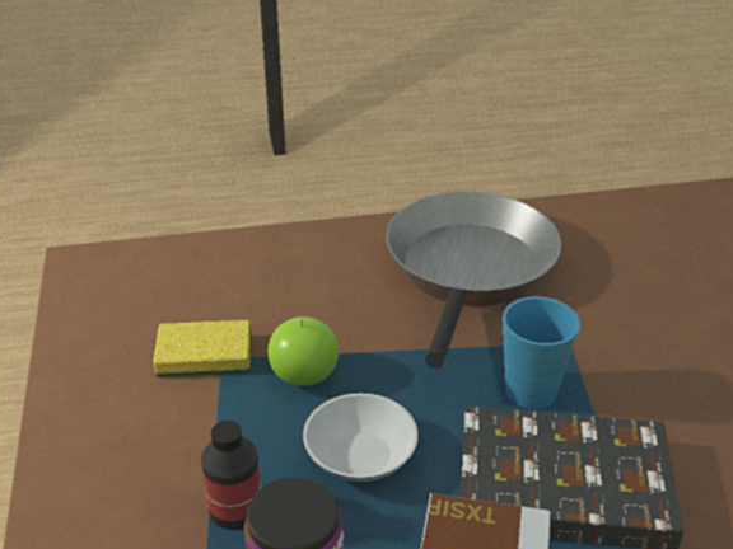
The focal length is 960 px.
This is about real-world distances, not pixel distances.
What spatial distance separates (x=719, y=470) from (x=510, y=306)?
0.286 meters

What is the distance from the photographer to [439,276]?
1324 millimetres

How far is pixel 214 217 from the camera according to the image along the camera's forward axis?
2613 millimetres

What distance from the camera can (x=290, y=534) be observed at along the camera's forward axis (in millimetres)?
808

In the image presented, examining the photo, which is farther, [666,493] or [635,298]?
[635,298]

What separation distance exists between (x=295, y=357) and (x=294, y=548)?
334mm

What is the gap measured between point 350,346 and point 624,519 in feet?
1.339

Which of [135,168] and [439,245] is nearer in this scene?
[439,245]

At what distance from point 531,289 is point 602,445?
12.66 inches

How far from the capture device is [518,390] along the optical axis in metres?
1.110

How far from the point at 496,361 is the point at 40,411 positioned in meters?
0.551

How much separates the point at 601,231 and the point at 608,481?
0.516 metres

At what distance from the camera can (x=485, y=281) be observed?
1315mm

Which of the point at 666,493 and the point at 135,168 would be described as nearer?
the point at 666,493

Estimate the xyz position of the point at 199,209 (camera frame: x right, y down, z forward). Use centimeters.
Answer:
(-46.2, -18.1, 264.9)

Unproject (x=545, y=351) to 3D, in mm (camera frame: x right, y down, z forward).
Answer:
(196, 84, 1053)

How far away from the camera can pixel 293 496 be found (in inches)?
33.11

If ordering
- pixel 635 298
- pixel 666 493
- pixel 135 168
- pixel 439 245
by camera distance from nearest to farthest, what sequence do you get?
pixel 666 493
pixel 635 298
pixel 439 245
pixel 135 168

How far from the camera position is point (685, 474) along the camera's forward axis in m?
1.044

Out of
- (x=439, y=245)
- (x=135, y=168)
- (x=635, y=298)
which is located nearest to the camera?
(x=635, y=298)

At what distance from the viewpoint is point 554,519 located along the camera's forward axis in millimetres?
954

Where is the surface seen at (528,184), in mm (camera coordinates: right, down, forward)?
(462, -256, 2747)

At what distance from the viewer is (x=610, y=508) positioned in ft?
3.161
